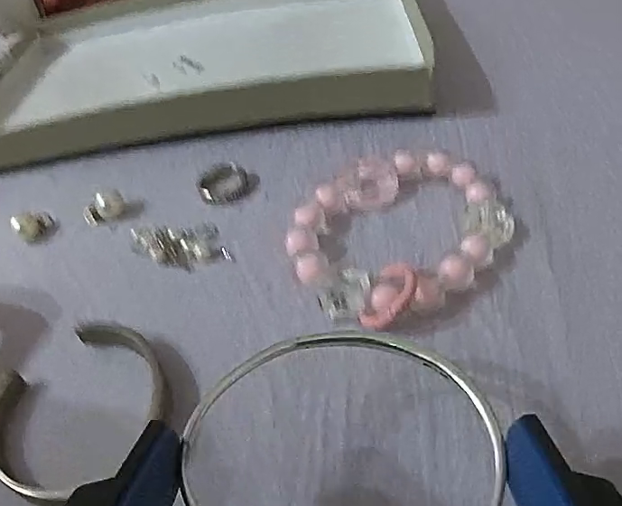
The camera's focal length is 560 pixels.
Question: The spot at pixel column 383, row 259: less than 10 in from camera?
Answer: Yes.

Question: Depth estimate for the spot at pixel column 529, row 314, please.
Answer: 174 mm.

